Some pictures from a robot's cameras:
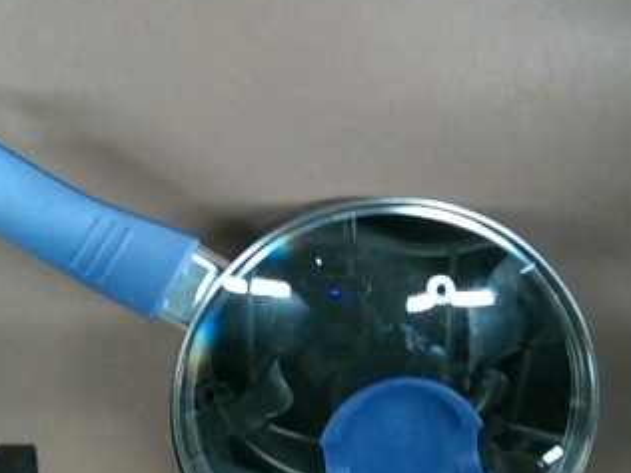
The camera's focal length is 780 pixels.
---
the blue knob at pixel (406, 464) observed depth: 27.4 centimetres
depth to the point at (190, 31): 37.1 centimetres
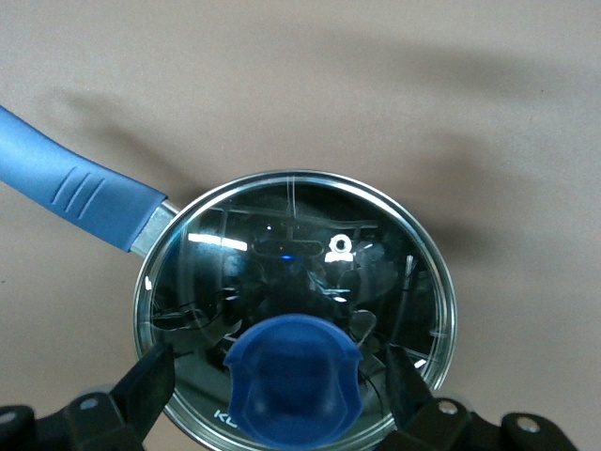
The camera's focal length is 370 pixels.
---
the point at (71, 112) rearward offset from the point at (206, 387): 5.5 centimetres
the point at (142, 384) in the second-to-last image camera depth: 39.6 centimetres
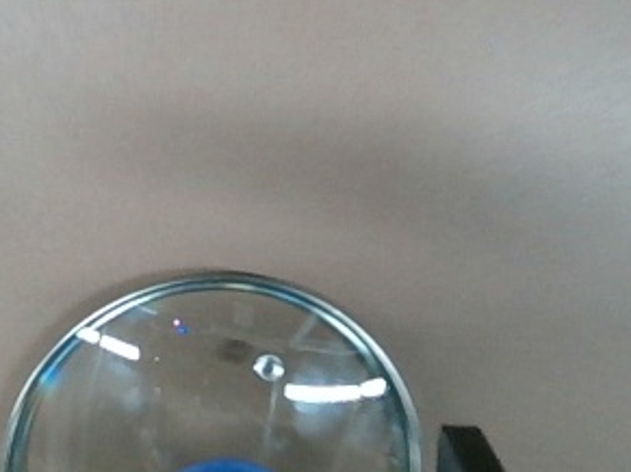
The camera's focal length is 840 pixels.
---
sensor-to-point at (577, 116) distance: 36.1 centimetres
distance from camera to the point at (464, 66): 34.7 centimetres
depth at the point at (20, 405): 33.8 centimetres
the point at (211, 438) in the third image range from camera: 35.8 centimetres
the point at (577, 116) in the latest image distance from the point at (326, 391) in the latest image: 15.7 centimetres
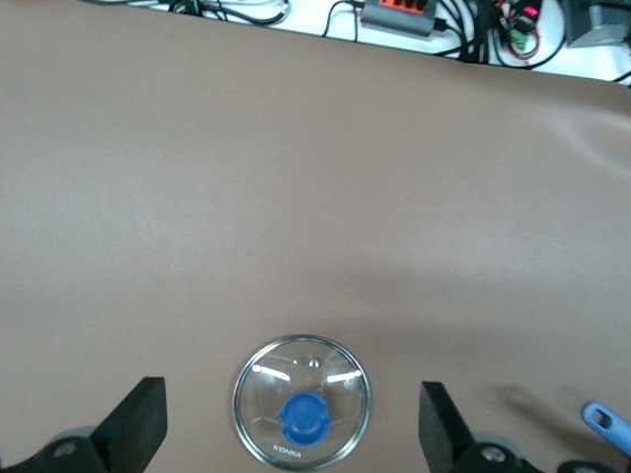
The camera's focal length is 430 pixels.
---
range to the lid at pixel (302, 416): 49.0 centimetres
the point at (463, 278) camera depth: 57.1 centimetres
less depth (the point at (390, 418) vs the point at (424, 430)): the point at (424, 430)
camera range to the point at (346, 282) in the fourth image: 55.6 centimetres
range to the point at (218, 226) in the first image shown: 38.6 centimetres
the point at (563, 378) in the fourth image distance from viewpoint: 58.0 centimetres
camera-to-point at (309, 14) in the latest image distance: 56.5 centimetres
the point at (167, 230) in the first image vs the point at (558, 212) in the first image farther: the point at (558, 212) in the first image
